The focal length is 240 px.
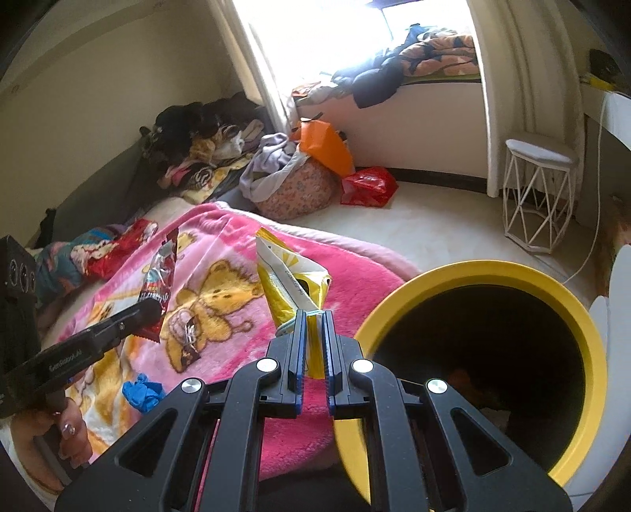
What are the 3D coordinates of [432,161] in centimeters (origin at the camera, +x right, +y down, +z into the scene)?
(71.4, -58.4, 124.5)

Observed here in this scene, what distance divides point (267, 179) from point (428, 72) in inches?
44.64

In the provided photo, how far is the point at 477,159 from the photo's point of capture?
102.0 cm

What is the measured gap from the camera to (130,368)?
28.7 centimetres

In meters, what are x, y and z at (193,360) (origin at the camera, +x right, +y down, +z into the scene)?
(-0.166, 0.141, 0.282)

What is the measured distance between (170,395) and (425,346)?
269 mm

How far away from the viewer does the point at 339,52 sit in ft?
4.53

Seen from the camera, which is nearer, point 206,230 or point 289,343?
point 289,343

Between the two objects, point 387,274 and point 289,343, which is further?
point 387,274

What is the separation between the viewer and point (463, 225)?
100.7 centimetres

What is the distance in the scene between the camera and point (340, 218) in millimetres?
1409

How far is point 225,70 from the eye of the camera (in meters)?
1.80

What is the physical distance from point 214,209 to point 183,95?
6.886 ft

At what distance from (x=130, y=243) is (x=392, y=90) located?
155.5cm

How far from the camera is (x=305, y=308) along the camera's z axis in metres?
0.15

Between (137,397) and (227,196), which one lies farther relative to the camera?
(227,196)

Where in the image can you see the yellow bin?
(465, 271)

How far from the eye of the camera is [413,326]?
0.773 feet

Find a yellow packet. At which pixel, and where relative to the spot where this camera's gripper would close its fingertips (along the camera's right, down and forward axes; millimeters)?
[292, 284], offset (-16, -19, 30)
